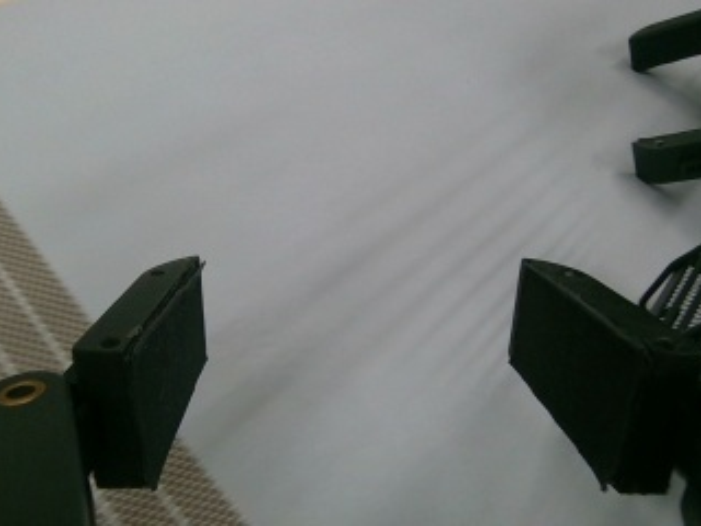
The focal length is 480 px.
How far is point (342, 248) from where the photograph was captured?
0.597ft

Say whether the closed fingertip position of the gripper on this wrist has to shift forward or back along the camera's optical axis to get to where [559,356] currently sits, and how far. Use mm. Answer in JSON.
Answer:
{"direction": "back", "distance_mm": 25}

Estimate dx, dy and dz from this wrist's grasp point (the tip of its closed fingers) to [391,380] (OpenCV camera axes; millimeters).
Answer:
(12, 32, 48)

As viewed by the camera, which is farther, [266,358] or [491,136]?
[491,136]

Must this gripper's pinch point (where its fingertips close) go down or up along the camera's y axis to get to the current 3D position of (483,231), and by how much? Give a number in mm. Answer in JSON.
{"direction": "up", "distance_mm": 21}

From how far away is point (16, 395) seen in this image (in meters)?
0.064

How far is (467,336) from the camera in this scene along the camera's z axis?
178 mm

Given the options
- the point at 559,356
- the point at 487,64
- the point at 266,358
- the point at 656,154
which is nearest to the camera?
the point at 559,356

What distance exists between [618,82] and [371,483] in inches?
10.60

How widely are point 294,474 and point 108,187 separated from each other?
11.9cm

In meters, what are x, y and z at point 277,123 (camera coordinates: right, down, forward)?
(-0.032, -0.060, 0.204)

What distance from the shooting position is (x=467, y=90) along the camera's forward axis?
0.812 ft

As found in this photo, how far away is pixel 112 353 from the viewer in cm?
6.5

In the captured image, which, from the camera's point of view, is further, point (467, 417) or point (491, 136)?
point (491, 136)

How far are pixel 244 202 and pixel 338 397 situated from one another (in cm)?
8.1

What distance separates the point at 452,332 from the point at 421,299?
16 mm

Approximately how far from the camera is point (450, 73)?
0.824ft

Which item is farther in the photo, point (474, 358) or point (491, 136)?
point (491, 136)

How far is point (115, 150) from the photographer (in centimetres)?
17.7

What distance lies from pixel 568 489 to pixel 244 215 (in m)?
0.146

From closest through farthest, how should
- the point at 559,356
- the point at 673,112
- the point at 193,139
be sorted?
the point at 559,356 → the point at 193,139 → the point at 673,112

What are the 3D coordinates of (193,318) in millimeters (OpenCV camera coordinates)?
(-30, 11, 90)

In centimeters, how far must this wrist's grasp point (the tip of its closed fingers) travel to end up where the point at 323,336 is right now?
5.4

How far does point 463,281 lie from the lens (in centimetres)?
19.0

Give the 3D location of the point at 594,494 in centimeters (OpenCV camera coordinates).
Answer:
(8.0, 7.6, 16.1)

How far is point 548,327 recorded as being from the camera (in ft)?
0.302

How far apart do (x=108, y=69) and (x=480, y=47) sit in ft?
0.638
